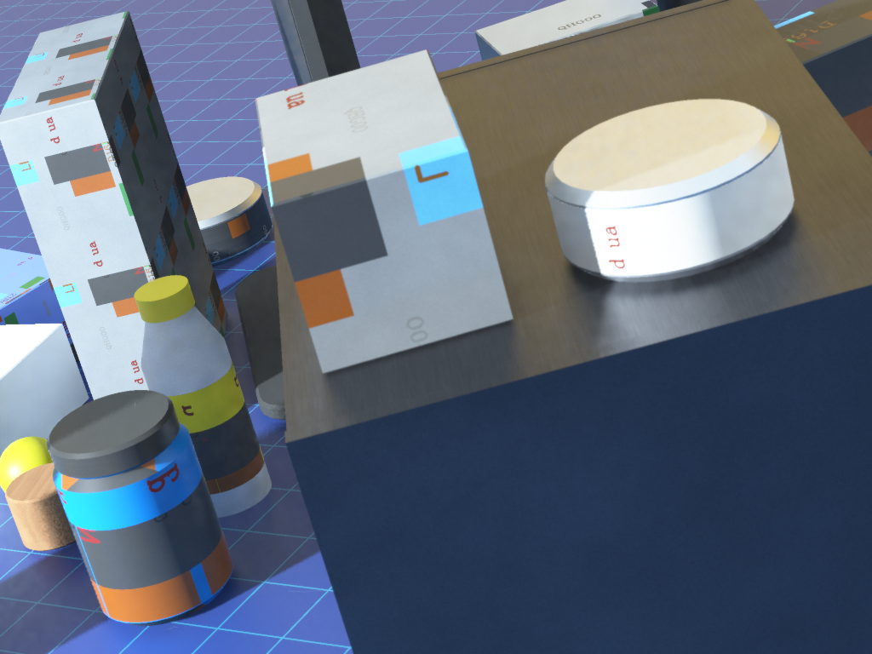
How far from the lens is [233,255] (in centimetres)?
160.8

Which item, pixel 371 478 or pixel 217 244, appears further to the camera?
pixel 217 244

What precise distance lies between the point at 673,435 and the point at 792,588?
0.248ft

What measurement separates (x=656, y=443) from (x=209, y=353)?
19.99 inches

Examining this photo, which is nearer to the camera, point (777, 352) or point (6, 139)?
point (777, 352)

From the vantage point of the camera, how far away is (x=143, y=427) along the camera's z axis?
116.3 centimetres

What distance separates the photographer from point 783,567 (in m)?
0.806

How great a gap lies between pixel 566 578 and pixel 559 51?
1.069 ft

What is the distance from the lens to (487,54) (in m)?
1.377

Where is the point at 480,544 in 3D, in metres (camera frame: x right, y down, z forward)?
(0.015, 0.074, 0.792)

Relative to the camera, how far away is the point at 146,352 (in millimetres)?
1253

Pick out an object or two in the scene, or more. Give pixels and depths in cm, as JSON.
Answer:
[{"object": "box", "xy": [103, 192], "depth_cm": 131.7}, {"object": "bottle", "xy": [202, 392], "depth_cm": 125.1}]

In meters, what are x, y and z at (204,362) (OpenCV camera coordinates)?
(-0.124, 0.019, 1.247)

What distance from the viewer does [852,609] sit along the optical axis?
0.815 meters

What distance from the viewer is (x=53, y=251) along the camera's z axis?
133.3 centimetres

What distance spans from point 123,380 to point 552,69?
1.430ft

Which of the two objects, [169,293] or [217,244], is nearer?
[169,293]

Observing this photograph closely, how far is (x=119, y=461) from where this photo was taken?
1152 mm
